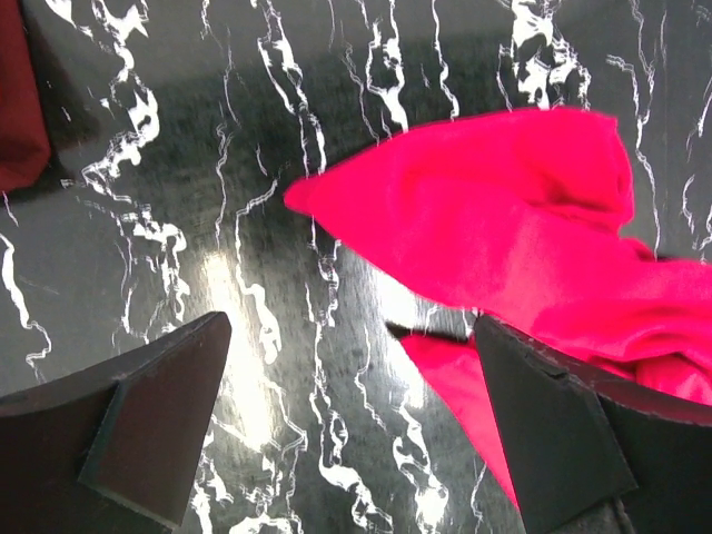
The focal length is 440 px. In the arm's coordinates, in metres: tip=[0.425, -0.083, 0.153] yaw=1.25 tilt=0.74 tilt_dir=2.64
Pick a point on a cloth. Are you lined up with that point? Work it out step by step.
Cloth: pixel (23, 136)
Going straight down, the gripper lands at: (319, 270)
Offset right in the image: about -0.163 m
Offset up in the image: about 0.079 m
Image right, in the arm's axes = (cos(yaw), sin(yaw)) = (cos(1.25), sin(1.25)) = (0.315, 0.949)
Image up, in the arm's axes = (-sin(yaw), cos(yaw)) = (-0.949, 0.315)
Move = offset right * image right + offset up * image up = -0.163 * (0.315, 0.949) + 0.079 * (-0.949, 0.315) = (-0.126, -0.130) m
Goal = tip + move = (0.425, -0.083) + (-0.126, -0.130) = (0.299, -0.213) m
Length of the move = sqrt((-0.126)^2 + (-0.130)^2) = 0.181 m
Lined up (within 0.02 m)? 0.181 >= 0.02, so no
